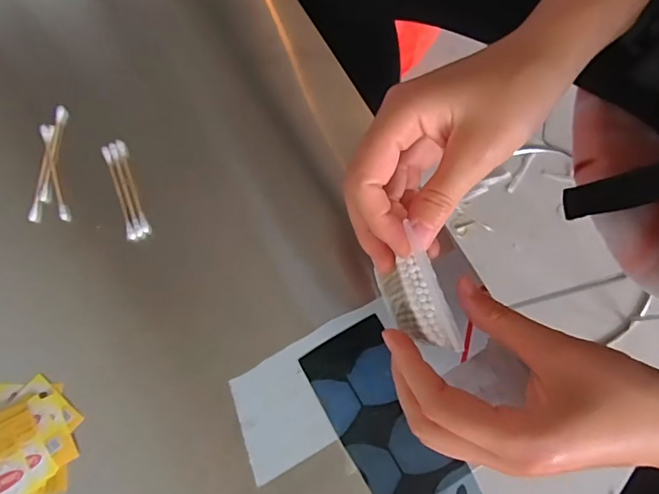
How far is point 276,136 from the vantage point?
0.641m

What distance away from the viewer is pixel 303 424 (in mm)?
311

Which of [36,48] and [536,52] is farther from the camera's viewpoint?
[36,48]

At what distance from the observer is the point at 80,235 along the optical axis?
0.575 m

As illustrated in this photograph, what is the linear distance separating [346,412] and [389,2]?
1.066 ft

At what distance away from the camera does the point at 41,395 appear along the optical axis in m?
0.311

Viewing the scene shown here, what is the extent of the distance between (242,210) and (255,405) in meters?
0.366

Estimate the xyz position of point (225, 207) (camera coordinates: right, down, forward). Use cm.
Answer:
(-13.7, -5.2, 63.2)

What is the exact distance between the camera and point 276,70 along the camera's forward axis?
595 millimetres

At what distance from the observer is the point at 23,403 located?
1.011 ft

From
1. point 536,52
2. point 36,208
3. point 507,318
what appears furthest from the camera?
point 36,208

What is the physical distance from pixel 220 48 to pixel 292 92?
0.100 m

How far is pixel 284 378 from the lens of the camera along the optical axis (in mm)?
317

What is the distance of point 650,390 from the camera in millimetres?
217

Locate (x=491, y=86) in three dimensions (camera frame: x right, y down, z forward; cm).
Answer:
(7.4, -7.3, 21.9)

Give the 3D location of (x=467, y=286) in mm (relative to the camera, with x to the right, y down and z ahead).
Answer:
(73, 21, 254)

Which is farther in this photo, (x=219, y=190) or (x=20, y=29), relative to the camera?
(x=219, y=190)

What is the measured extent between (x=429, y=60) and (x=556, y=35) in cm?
49.8

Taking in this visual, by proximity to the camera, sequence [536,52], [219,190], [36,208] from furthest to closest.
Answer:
[219,190] > [36,208] > [536,52]

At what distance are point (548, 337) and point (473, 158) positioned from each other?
0.310ft

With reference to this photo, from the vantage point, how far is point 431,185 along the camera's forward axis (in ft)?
0.783

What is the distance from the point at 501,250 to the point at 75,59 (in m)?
0.670

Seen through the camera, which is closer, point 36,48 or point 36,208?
point 36,208
